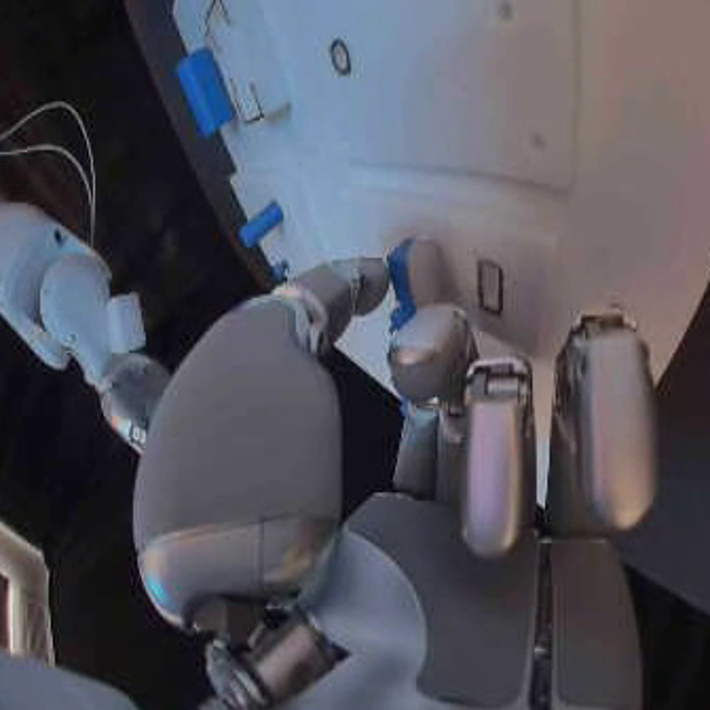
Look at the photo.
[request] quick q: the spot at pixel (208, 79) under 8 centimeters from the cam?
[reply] Nope.
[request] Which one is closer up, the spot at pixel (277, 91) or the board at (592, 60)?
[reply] The board at (592, 60).
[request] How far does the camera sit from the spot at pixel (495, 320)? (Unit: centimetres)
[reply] 11.9 centimeters.
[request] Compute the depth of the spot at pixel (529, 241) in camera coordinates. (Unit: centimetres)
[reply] 8.5 centimeters.
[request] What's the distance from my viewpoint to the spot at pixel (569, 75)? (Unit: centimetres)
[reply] 4.5 centimeters.
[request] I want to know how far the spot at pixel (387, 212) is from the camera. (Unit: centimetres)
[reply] 13.8 centimeters.
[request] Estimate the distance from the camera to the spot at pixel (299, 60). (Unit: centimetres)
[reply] 11.5 centimeters.
